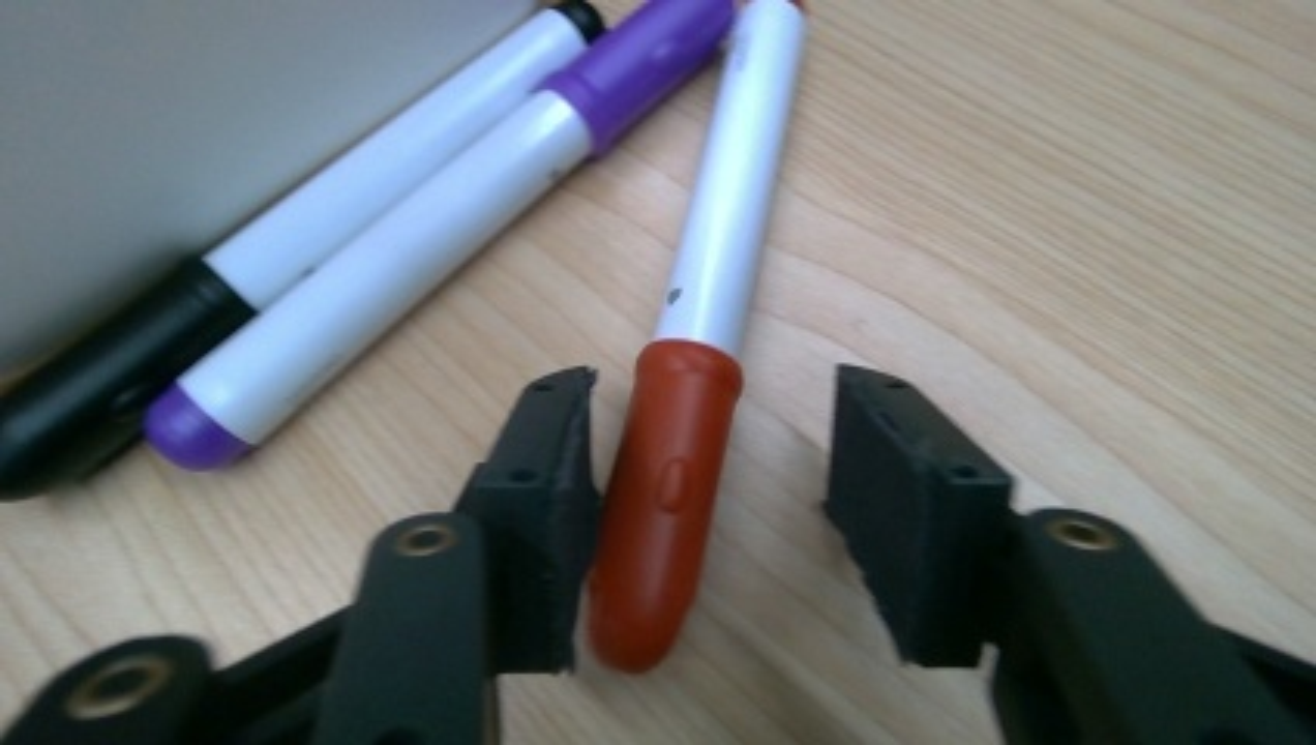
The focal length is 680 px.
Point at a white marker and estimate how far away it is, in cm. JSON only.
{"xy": [687, 367], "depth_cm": 10.4}
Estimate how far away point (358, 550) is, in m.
0.108
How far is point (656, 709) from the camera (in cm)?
9.9
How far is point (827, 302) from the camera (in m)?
0.125
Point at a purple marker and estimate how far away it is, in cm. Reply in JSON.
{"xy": [243, 389], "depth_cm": 10.5}
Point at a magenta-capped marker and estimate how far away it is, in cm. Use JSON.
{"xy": [659, 45], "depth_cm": 13.1}
